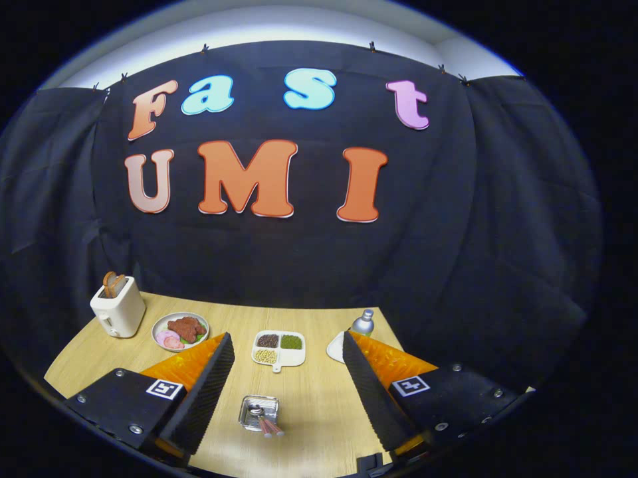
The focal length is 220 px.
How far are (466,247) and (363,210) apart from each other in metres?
0.479

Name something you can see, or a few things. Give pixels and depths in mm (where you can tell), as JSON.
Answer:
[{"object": "wooden table", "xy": [316, 398], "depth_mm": 384}, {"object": "small shiny tray", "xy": [258, 412]}]

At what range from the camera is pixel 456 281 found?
0.774 meters

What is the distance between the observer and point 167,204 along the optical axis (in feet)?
2.224

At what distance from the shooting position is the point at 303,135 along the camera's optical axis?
2.057 ft

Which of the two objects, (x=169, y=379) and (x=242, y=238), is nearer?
(x=169, y=379)

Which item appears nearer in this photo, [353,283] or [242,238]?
[242,238]

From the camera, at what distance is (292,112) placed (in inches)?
23.33

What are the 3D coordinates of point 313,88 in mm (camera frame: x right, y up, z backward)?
(7, 580, -562)

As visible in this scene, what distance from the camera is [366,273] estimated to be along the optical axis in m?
0.837

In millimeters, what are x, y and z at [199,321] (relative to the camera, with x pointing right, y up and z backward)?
(-374, -305, -573)

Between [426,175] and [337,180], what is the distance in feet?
1.129

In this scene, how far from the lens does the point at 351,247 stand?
789 millimetres

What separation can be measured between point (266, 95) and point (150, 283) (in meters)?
1.075

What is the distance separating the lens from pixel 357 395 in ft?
1.298

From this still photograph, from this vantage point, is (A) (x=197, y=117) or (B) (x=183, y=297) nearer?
(A) (x=197, y=117)

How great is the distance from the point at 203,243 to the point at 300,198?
41.9 centimetres

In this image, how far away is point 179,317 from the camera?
0.572 meters
